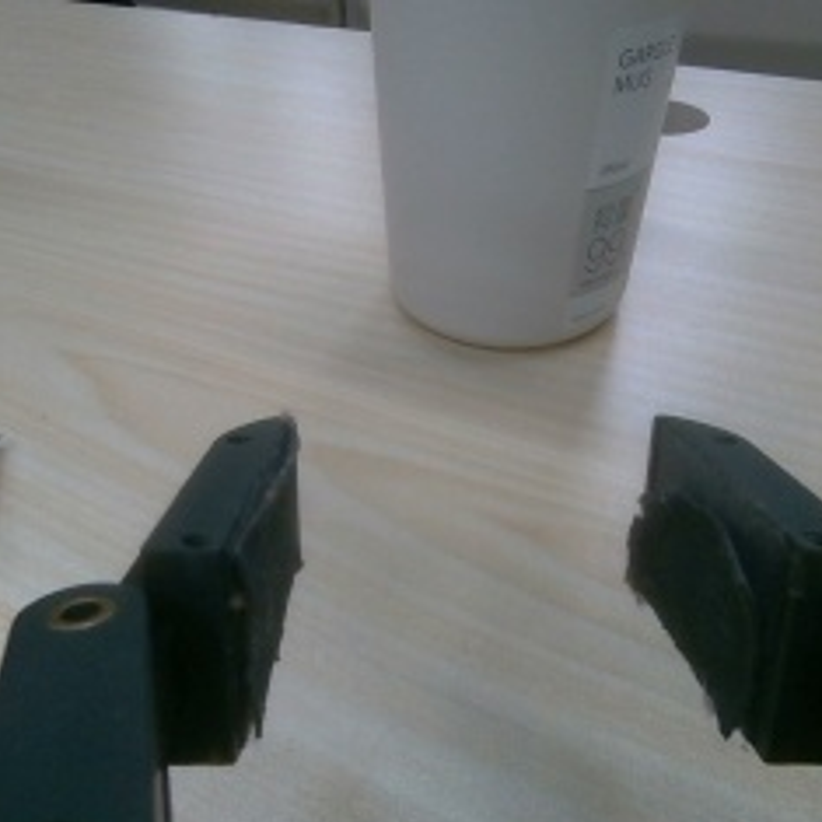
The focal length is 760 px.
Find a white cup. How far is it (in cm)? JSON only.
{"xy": [522, 82], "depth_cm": 16.0}
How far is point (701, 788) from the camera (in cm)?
12.2
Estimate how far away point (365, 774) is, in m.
0.125
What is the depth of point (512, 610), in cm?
14.9
